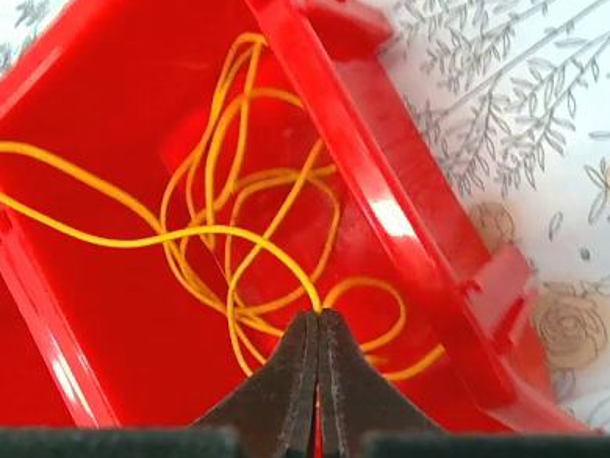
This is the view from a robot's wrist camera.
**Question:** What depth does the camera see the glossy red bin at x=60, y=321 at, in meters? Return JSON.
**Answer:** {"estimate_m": 0.188}

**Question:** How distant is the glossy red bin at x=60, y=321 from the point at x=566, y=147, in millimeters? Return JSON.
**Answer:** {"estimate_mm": 163}

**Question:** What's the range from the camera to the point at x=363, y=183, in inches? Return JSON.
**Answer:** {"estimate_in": 5.4}

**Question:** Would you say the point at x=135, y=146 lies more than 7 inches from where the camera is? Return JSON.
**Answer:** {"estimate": true}

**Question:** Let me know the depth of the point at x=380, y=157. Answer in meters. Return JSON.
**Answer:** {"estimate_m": 0.136}

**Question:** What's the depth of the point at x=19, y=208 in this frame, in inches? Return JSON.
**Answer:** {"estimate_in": 7.6}

